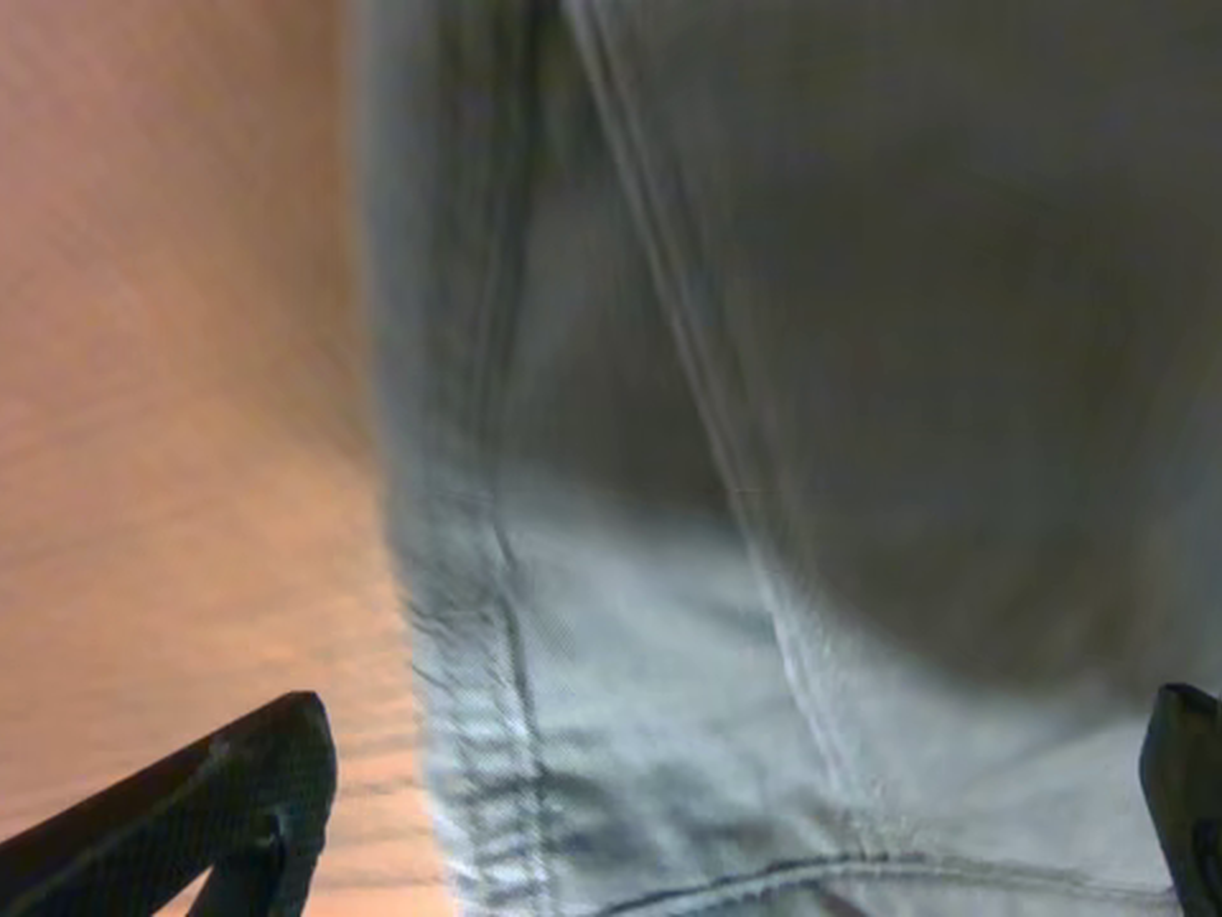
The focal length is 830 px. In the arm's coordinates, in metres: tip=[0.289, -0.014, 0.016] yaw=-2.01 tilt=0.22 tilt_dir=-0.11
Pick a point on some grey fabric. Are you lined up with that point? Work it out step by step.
Grey fabric: at (968, 332)
Where the gripper would land: (744, 645)
Error right in the picture ≈ 0.030 m
Error up in the picture ≈ 0.047 m
Picture right, in the arm's axes = (cos(yaw), sin(yaw)) = (cos(-2.01), sin(-2.01)) = (-0.425, -0.905)
Picture up, in the arm's axes = (-sin(yaw), cos(yaw)) = (0.905, -0.425)
Move = error right * picture right + error up * picture up = 0.030 * (-0.425, -0.905) + 0.047 * (0.905, -0.425) = (0.030, -0.047) m
Target = tip + move = (0.289, -0.014) + (0.030, -0.047) = (0.319, -0.061) m
Length of the move = sqrt(0.030^2 + (-0.047)^2) = 0.056 m
Lined up (within 0.02 m)? 0.056 >= 0.02, so no
